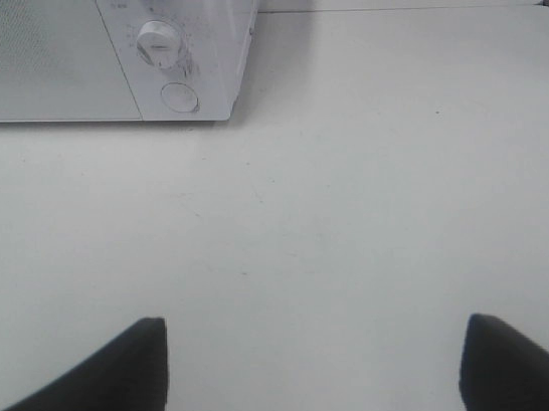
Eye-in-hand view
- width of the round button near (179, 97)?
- My estimate is 0.035 m.
